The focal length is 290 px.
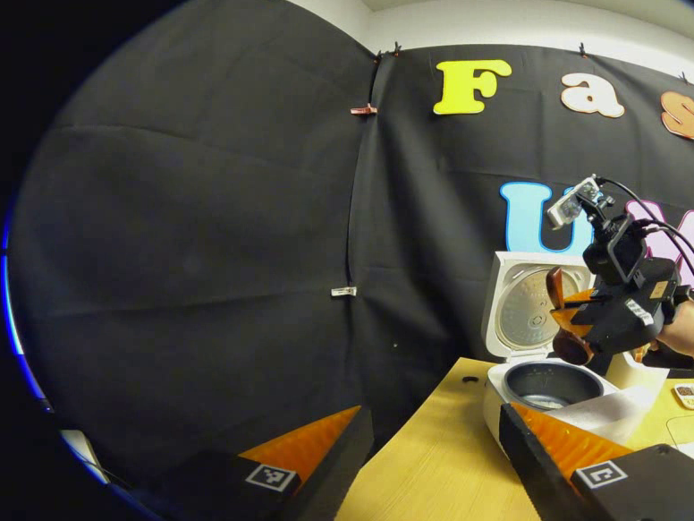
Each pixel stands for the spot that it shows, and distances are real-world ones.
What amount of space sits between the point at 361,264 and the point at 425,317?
0.995 ft

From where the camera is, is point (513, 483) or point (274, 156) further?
point (274, 156)

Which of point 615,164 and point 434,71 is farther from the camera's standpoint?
point 434,71

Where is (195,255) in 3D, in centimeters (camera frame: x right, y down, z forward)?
(-34.6, -1.8, 58.2)

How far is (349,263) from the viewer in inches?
38.73

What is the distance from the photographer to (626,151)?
1.719 feet

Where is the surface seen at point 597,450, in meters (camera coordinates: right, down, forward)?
(0.085, 0.081, 0.051)

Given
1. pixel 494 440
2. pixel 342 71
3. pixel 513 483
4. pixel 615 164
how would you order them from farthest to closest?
pixel 342 71, pixel 615 164, pixel 494 440, pixel 513 483

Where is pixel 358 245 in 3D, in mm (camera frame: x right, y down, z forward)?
(37, -57, 985)

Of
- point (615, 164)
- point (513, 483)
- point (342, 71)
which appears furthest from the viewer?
point (342, 71)

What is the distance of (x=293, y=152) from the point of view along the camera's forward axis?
0.773 meters

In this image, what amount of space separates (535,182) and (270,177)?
0.780 m

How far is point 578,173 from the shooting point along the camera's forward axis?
637mm

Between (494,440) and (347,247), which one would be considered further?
(347,247)

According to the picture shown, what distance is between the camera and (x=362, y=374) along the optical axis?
1.005 m

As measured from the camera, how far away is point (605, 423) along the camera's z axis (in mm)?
197

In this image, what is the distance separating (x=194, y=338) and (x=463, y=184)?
91.7 cm

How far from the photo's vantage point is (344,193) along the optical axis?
0.954 metres

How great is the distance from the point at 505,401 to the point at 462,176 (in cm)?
77.5

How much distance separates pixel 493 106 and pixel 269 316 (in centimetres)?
104.3

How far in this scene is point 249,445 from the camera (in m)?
0.629

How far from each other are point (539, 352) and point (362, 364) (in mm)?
667

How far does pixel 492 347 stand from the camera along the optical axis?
1.611ft
